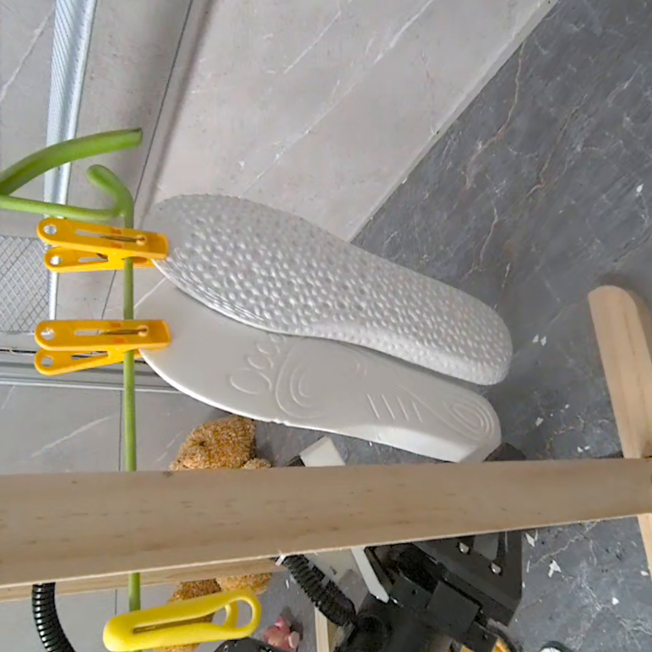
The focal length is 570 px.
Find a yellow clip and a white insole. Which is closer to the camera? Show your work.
Yellow clip: at (90, 247), depth ~ 27.0 cm
White insole: at (253, 261), depth ~ 30.9 cm
Depths: 27.0 < 30.9
Closer to the camera: yellow clip
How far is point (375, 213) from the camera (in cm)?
61.6
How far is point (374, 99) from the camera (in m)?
0.49
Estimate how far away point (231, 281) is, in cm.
29.7
